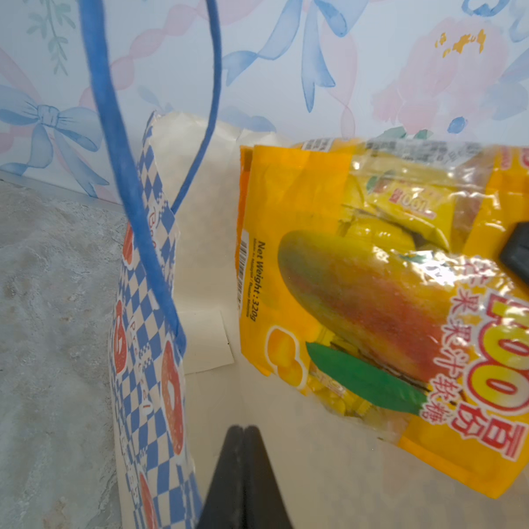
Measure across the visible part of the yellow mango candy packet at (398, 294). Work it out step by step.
True size ~ 12.8 cm
Opposite edges: (334, 411), (480, 146)
Apparent size = sqrt((480 - 334)**2 + (411 - 146)**2) = 303 px
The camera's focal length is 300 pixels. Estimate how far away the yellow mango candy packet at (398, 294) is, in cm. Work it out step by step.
Depth = focal length * true size / apparent size = 300 * 12.8 / 303 = 12.7 cm
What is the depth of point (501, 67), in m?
0.440
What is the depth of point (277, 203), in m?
0.142
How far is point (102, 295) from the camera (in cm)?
40.3
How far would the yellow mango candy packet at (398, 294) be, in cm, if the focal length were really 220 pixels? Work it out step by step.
Depth = focal length * true size / apparent size = 220 * 12.8 / 303 = 9.3 cm
